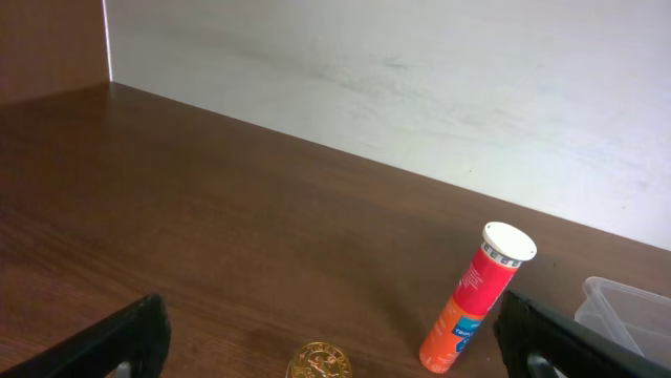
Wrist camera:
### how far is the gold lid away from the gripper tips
About 6.9 in straight-line.

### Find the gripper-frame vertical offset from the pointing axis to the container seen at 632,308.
You'd move 5.3 in down.

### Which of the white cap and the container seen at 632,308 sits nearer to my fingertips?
Nearer: the white cap

